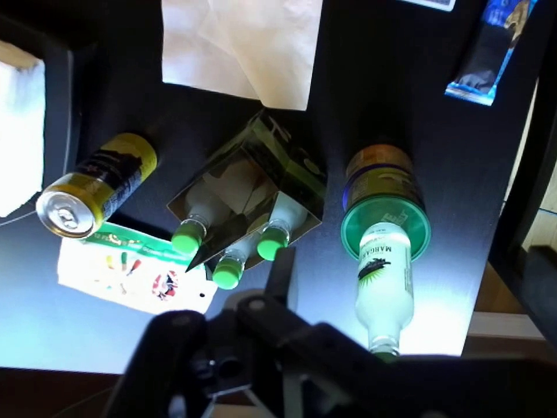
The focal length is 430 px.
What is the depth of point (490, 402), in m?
0.08
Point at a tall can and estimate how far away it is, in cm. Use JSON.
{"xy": [98, 185], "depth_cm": 41.6}
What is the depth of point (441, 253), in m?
0.58
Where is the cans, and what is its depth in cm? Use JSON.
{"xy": [380, 174], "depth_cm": 42.9}
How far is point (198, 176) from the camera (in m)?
0.42
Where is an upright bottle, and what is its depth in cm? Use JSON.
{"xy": [384, 278], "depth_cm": 33.4}
